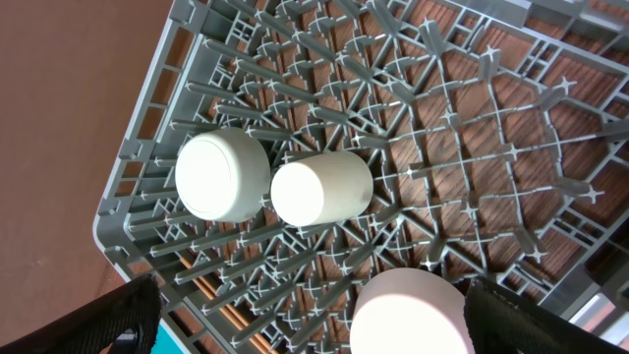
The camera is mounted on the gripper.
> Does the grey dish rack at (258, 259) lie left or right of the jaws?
left
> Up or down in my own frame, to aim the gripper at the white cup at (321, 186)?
down
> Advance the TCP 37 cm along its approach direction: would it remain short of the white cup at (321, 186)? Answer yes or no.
no
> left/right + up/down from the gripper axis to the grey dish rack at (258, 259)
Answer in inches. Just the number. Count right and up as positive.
[-2.8, -7.9]
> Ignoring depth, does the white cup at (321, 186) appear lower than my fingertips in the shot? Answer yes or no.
no
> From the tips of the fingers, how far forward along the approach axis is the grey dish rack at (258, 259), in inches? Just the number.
10.3
